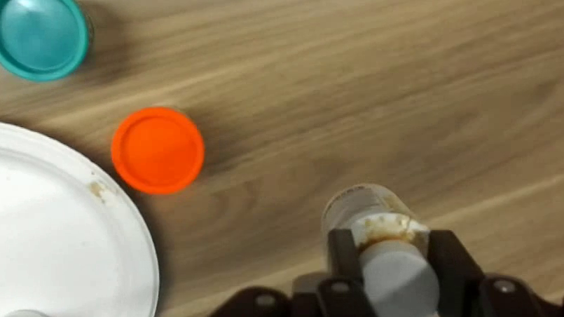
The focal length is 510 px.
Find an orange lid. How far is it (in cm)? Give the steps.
Position in the image: (159, 142)
Endpoints: (111, 150), (204, 150)
Size in the image = 204 - 111 = 93 px
True size ≈ 5.1 cm
Distance from the camera = focal length × true size / size in the image = 510 × 5.1 / 93 = 28.0 cm
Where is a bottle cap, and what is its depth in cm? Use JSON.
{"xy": [399, 273], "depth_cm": 15.4}
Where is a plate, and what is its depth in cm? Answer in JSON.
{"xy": [0, 230], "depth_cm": 34.8}
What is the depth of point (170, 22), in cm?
32.4
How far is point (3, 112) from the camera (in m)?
0.326
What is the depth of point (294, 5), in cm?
33.2
